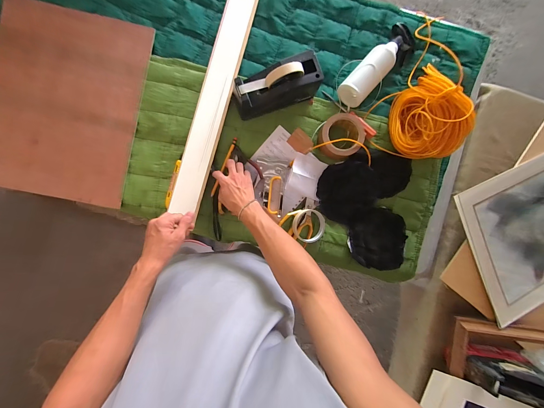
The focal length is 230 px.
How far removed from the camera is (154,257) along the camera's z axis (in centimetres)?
40.7

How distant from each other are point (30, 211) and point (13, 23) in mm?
1254

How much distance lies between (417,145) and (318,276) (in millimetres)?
421

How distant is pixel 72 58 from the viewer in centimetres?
56.9

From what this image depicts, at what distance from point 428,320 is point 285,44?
84.4cm

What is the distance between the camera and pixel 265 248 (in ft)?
1.464

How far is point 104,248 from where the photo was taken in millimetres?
1681

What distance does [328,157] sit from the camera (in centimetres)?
61.6

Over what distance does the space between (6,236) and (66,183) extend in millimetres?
1348

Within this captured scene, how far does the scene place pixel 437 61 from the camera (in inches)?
24.58

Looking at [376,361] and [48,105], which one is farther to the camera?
[48,105]

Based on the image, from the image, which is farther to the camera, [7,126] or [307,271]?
[7,126]

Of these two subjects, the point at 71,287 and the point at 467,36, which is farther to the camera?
the point at 71,287

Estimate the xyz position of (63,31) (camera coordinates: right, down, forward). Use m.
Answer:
(-0.493, -0.408, 0.557)

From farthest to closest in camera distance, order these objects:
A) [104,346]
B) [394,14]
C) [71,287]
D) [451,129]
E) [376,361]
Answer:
1. [71,287]
2. [394,14]
3. [451,129]
4. [104,346]
5. [376,361]

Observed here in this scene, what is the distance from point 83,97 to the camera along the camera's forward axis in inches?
22.82

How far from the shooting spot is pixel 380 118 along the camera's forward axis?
24.87 inches

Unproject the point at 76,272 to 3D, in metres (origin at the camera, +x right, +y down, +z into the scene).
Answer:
(-1.353, 0.474, 1.621)

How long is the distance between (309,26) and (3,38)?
75.6cm

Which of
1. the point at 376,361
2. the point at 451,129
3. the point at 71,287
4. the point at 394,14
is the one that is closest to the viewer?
the point at 376,361

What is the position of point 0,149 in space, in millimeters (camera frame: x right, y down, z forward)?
(-653, -131, 565)

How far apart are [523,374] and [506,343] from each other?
0.527ft

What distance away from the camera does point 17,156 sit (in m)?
0.567
